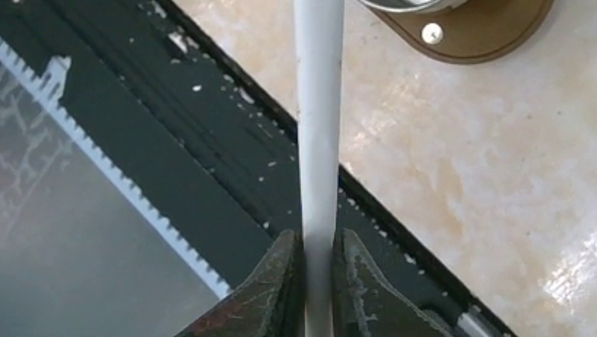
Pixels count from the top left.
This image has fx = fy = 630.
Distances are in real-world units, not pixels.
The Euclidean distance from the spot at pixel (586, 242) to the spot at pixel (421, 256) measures 10.4 centimeters.
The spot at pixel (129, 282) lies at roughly 50.2 centimeters from the camera.
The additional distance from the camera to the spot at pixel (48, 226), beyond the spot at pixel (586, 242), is 14.9 centimeters.
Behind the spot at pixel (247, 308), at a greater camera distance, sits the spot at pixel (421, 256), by 32.3 centimeters.
